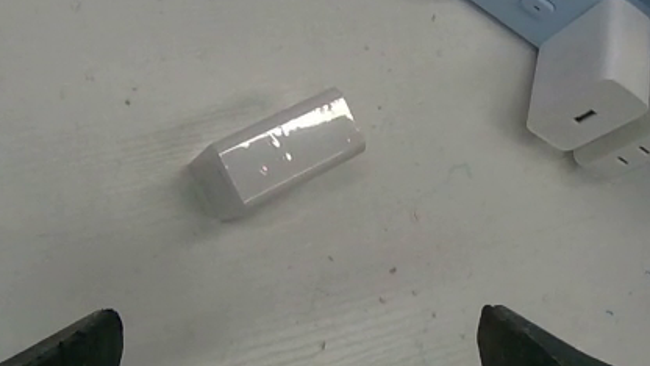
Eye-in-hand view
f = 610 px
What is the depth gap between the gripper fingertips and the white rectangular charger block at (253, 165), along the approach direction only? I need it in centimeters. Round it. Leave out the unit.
8

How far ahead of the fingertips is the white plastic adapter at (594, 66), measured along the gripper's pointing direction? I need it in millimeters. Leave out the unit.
159

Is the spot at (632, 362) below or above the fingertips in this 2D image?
below

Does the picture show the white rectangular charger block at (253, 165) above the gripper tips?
yes

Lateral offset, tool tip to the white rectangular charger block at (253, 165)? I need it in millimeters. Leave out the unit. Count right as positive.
-21

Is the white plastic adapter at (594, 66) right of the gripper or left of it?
right

